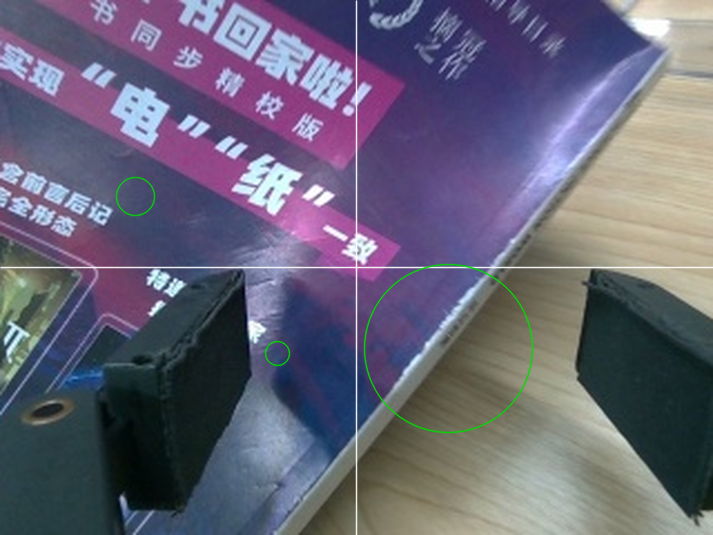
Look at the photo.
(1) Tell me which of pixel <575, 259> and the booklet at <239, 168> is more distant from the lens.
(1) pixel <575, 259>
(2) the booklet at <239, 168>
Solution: 1
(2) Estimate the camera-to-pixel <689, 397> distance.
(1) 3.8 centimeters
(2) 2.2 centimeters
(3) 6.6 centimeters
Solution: 3
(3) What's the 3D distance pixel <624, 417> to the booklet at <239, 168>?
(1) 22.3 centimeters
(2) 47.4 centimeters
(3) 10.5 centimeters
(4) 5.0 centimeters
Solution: 3
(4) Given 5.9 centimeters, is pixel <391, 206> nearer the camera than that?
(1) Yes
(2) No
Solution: 2
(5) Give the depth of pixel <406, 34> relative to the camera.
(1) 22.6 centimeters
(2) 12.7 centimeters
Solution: 2
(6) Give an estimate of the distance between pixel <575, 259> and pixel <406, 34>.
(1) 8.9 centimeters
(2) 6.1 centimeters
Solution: 1
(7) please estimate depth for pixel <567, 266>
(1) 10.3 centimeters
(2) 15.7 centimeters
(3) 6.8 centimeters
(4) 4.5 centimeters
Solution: 2
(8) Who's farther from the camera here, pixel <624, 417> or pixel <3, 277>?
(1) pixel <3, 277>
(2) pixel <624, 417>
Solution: 1
